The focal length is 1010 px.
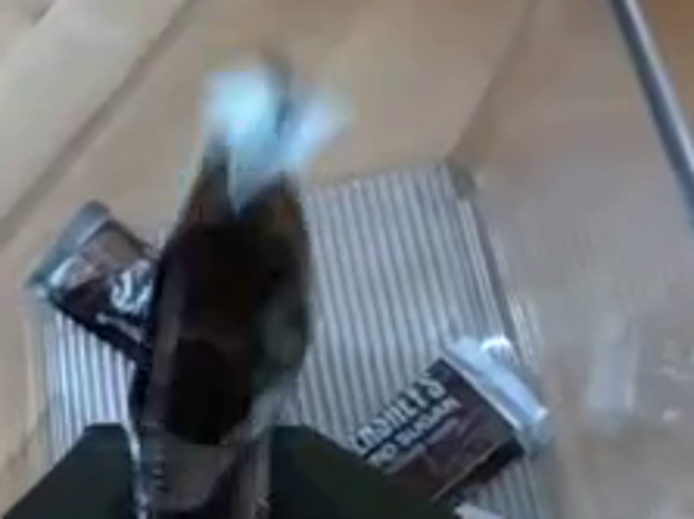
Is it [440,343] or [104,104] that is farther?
[104,104]

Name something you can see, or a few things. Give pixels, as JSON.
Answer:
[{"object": "dark silver-grey candy bar", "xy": [219, 321]}]

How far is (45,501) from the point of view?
8.0cm

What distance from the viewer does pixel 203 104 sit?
29.2 cm

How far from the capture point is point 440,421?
0.24 m

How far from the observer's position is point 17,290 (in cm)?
27.5

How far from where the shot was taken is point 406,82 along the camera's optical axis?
0.29m

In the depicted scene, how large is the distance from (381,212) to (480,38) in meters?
0.06

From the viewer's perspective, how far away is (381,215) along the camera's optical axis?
273 millimetres

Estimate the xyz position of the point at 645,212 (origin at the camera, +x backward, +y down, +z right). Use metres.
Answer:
(-0.269, -0.011, 0.070)

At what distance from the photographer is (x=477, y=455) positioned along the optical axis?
0.24 meters

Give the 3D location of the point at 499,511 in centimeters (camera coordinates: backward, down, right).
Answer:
(-23.4, 5.6, 3.2)

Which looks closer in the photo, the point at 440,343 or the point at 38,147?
the point at 440,343

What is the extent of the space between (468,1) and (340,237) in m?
0.08

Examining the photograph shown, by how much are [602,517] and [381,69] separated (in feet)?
0.42

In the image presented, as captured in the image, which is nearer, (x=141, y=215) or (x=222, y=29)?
(x=141, y=215)

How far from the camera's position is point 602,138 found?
278 millimetres
